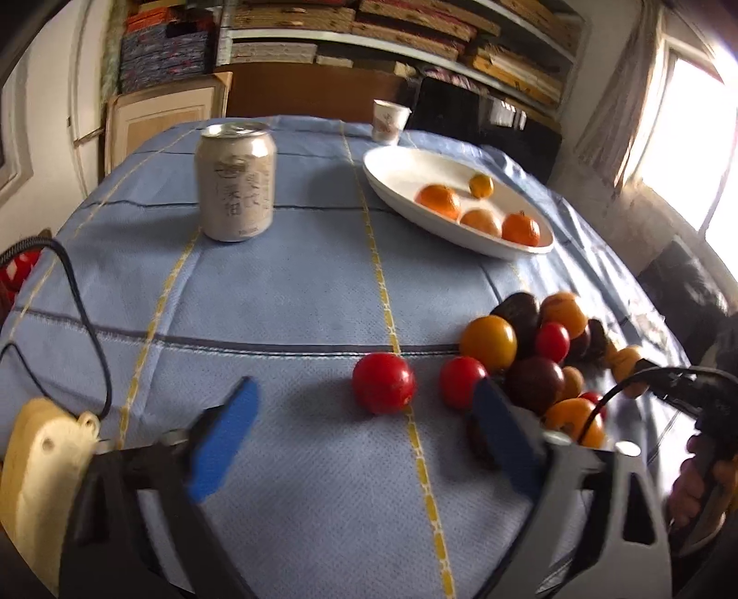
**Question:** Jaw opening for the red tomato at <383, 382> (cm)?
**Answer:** Around 3.1 centimetres, I'd say.

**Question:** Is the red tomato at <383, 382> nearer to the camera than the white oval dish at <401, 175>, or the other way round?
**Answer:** It's the red tomato.

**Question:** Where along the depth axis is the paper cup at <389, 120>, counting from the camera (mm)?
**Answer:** Roughly 459 millimetres from the viewpoint.

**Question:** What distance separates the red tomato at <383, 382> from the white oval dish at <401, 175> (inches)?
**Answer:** Best guess: 12.3 inches.

